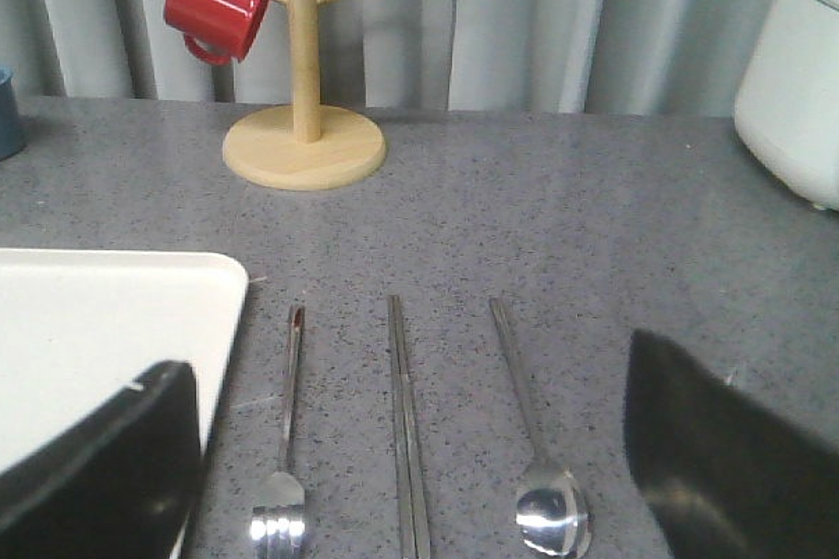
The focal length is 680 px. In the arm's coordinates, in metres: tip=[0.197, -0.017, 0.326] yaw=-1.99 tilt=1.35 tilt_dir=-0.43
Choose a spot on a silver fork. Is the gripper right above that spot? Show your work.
Silver fork: at (278, 512)
Spot straight below the gripper: below the image
Offset right in the image ≈ -0.063 m
Offset up in the image ≈ 0.123 m
Image right, in the arm's axes = (cos(yaw), sin(yaw)) = (cos(-1.99), sin(-1.99)) = (-0.407, -0.913)
Image up, in the arm's axes = (-sin(yaw), cos(yaw)) = (0.913, -0.407)
Move = offset right * image right + offset up * image up = -0.063 * (-0.407, -0.913) + 0.123 * (0.913, -0.407) = (0.138, 0.007) m
Goal = tip + move = (0.197, -0.017) + (0.138, 0.007) = (0.335, -0.010) m
Distance to move = sqrt(0.138^2 + 0.007^2) = 0.138 m
Lined up (within 0.02 m)? 0.138 >= 0.02, so no
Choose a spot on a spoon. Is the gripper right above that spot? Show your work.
Spoon: at (551, 505)
Spot straight below the gripper: below the image
Offset right in the image ≈ 0.070 m
Offset up in the image ≈ 0.130 m
Image right, in the arm's axes = (cos(yaw), sin(yaw)) = (cos(-1.99), sin(-1.99)) = (-0.407, -0.913)
Image up, in the arm's axes = (-sin(yaw), cos(yaw)) = (0.913, -0.407)
Move = offset right * image right + offset up * image up = 0.070 * (-0.407, -0.913) + 0.130 * (0.913, -0.407) = (0.090, -0.117) m
Goal = tip + move = (0.197, -0.017) + (0.090, -0.117) = (0.287, -0.134) m
Distance to move = sqrt(0.090^2 + (-0.117)^2) = 0.148 m
Lined up (within 0.02 m)? 0.148 >= 0.02, so no
